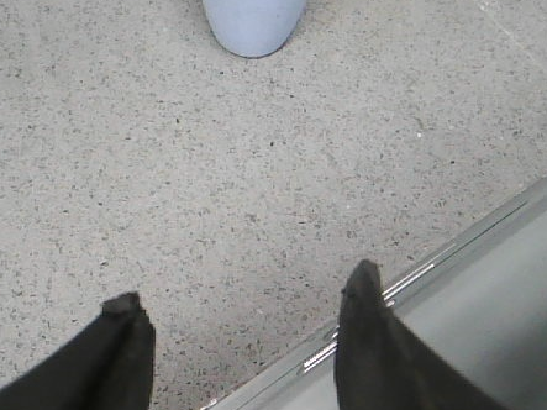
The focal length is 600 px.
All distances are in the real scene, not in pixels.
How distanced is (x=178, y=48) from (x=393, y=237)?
0.624 feet

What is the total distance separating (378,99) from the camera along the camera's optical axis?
40.4 centimetres

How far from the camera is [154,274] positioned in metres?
0.343

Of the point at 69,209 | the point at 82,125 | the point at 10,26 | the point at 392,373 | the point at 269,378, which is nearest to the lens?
the point at 392,373

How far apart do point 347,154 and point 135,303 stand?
285mm

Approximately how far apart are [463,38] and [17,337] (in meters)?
0.346

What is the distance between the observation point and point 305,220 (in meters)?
0.364

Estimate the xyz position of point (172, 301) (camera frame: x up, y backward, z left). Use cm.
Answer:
(-5.4, -33.7, 5.7)

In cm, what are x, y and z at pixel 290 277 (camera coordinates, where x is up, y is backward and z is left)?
(-4.2, -34.8, -1.0)

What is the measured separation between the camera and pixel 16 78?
388 mm

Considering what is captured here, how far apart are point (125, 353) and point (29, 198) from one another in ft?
0.937

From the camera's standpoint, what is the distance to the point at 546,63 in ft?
1.399

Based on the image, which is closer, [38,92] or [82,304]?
[82,304]

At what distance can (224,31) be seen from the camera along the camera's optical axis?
1.266ft

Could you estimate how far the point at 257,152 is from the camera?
0.380 meters

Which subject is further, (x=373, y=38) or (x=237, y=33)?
(x=373, y=38)

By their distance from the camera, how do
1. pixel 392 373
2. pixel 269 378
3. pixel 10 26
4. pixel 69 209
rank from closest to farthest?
pixel 392 373 < pixel 269 378 < pixel 69 209 < pixel 10 26

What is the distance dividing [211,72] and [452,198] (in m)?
0.175

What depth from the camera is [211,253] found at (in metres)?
0.350

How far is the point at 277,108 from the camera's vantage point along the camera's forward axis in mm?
395

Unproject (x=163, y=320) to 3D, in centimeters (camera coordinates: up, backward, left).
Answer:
(-6.3, -33.2, 6.0)

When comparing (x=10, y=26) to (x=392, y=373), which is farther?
(x=10, y=26)

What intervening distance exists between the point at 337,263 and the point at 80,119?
184 mm
